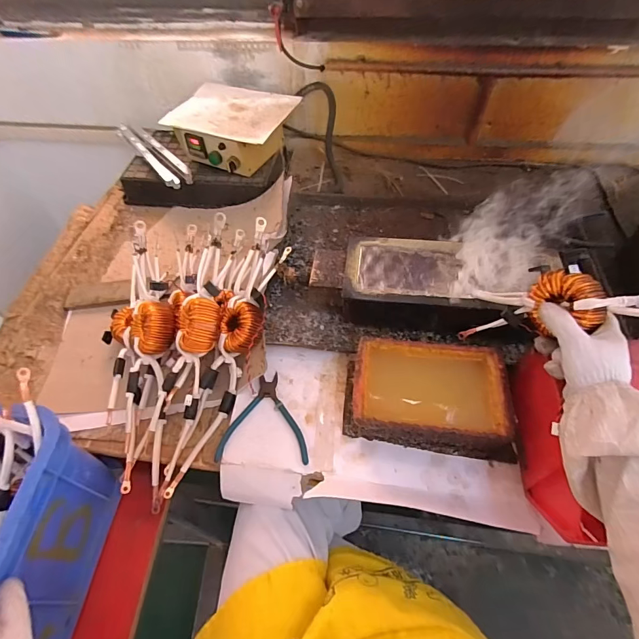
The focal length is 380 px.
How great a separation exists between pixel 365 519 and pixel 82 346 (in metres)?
0.85

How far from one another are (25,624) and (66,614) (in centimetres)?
15.3

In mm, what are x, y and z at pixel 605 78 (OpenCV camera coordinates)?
(610, -512, 807)

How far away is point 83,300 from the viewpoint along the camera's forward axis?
71.7 cm

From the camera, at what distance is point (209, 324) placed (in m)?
0.54

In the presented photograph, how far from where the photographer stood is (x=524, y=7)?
721 mm

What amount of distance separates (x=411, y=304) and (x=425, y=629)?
1.288 feet

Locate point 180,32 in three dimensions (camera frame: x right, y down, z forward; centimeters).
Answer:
(-31.9, -65.8, 86.9)

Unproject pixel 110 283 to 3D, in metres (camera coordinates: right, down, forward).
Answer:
(-0.410, -0.070, 0.744)

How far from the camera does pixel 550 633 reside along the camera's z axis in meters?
0.95

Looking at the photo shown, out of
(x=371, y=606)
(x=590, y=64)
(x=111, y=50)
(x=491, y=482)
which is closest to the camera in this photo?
(x=371, y=606)

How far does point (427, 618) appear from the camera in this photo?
1.342 feet

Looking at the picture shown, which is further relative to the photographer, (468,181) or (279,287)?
(468,181)

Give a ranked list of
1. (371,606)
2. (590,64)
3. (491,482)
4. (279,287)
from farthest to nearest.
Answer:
(590,64) → (279,287) → (491,482) → (371,606)

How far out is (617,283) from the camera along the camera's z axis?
2.323 feet

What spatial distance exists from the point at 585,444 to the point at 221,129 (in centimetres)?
79.3

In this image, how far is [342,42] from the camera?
2.628ft

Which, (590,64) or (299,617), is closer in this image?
(299,617)

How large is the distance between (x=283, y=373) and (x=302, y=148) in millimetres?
625

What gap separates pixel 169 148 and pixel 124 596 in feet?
2.90

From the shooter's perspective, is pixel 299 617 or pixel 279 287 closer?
pixel 299 617

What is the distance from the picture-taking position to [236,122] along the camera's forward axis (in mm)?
786

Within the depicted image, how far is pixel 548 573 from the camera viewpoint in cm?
103.3
